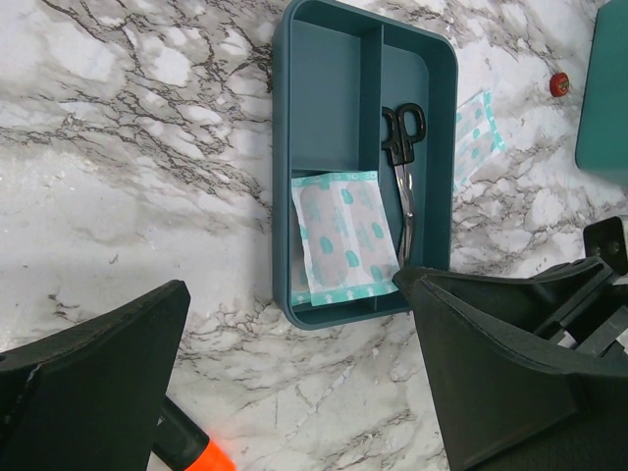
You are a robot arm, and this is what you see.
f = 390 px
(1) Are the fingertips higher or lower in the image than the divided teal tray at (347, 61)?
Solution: lower
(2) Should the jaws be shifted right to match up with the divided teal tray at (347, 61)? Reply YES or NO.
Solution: YES
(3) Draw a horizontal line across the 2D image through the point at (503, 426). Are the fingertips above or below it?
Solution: above
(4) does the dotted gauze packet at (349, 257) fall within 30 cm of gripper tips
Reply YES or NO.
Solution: YES
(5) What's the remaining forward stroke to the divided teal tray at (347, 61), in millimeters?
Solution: roughly 204 mm
